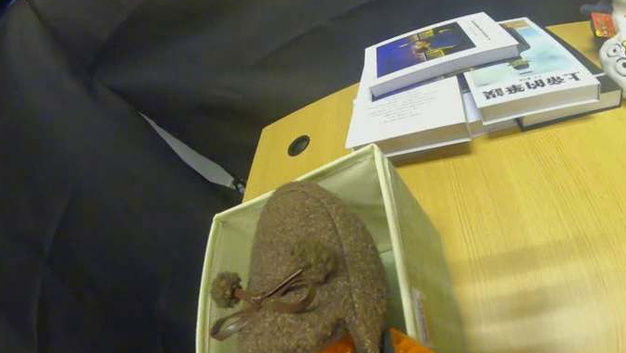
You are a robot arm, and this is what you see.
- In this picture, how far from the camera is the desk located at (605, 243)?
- 185 millimetres from the camera.
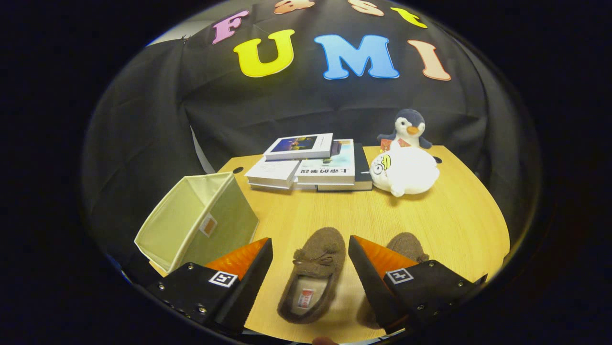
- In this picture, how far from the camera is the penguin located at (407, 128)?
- 387 millimetres from the camera.
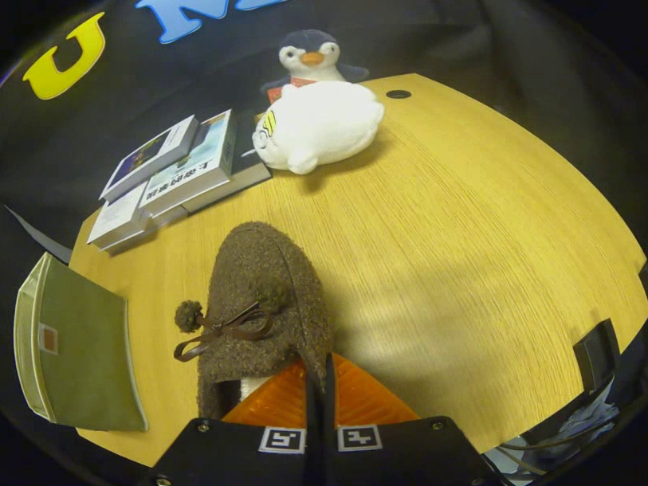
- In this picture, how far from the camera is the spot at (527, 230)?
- 229 millimetres from the camera.
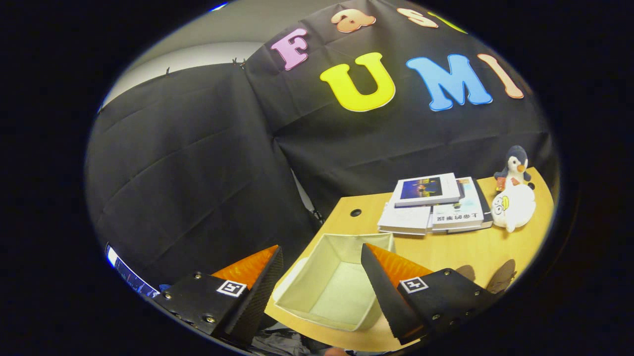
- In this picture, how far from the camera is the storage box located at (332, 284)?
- 394 millimetres from the camera.
